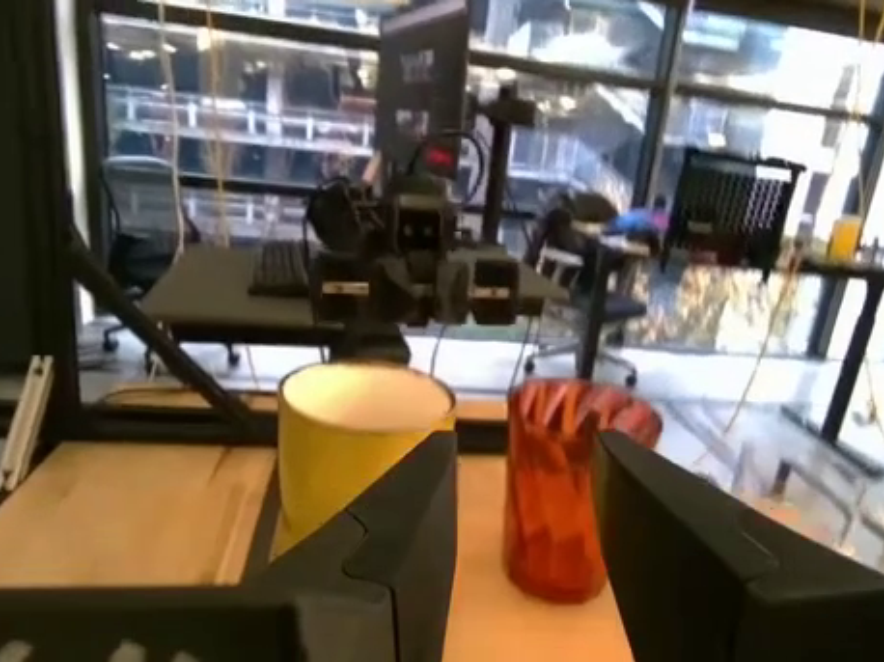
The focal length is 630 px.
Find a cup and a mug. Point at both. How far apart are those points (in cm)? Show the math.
Cup: pixel (574, 481), depth ≈ 34.8 cm
Mug: pixel (358, 454), depth ≈ 29.5 cm
Gap in the image plane ≈ 11.3 cm
Depth gap = 34.8 − 29.5 = 5.3 cm
Total distance = √(gap in the image plane² + depth gap²) = √(11.3² + 5.3²) = 12.5 cm
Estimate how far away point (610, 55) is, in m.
4.30
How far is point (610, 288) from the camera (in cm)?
413.8
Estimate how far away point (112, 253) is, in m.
3.61
